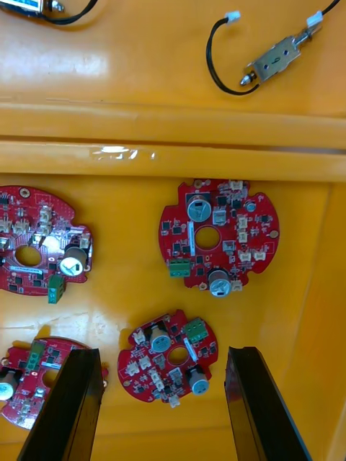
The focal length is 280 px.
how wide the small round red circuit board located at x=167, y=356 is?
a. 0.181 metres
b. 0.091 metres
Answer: b.
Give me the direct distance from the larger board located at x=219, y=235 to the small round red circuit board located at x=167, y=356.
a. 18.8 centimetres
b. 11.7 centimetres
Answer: b.
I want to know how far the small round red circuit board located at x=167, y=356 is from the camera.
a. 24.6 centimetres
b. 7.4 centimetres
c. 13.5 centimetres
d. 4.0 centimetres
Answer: a.
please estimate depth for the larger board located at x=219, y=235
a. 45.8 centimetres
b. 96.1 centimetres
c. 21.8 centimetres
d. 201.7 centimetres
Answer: c.
